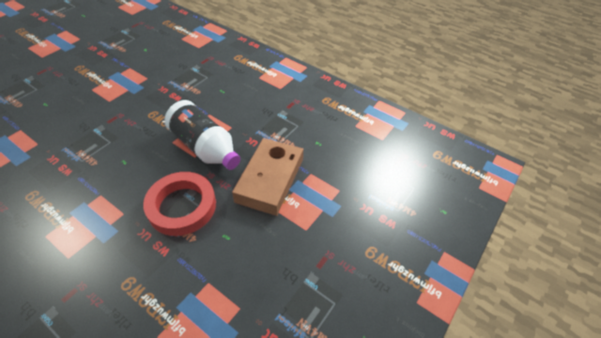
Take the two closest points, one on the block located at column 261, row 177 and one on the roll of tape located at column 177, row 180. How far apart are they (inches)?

about 1.2 inches

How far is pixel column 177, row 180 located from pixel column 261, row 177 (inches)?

about 5.7 inches

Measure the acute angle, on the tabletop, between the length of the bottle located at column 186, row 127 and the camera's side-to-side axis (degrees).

about 45 deg

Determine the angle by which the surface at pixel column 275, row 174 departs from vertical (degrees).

about 90 deg

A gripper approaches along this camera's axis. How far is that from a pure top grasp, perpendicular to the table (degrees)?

about 40 deg

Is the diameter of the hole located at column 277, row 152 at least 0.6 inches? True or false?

true

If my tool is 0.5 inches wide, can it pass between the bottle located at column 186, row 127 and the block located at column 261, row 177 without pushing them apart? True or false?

true

